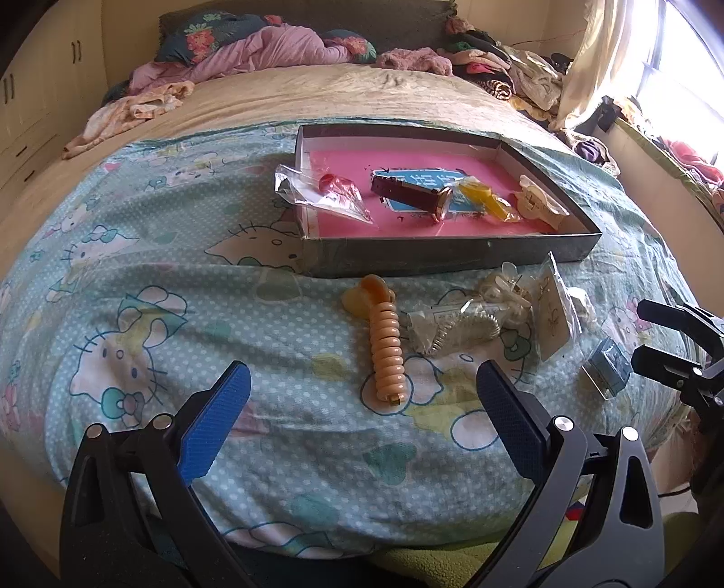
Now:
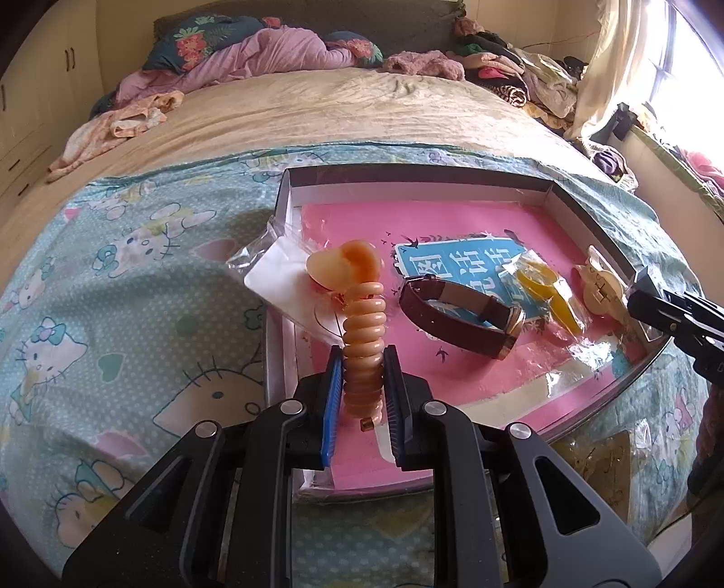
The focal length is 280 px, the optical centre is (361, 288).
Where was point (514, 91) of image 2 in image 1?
[499, 85]
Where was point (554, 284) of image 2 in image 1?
[487, 190]
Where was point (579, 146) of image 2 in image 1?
[562, 136]
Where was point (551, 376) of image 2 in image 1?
hidden
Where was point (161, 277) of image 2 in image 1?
[212, 184]
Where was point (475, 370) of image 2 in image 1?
[423, 227]
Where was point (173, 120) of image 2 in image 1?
[189, 105]
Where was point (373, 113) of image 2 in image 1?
[364, 99]
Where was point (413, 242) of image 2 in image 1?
[385, 170]
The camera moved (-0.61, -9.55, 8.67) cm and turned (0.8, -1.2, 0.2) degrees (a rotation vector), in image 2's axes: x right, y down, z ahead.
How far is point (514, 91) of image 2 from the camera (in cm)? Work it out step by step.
Same point in image 1: (499, 85)
Lens distortion: too large to triangulate
Estimated depth ≈ 107.2 cm
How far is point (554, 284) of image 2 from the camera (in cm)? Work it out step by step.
Same point in image 1: (487, 190)
Lens distortion: too large to triangulate
Estimated depth ≈ 16.9 cm
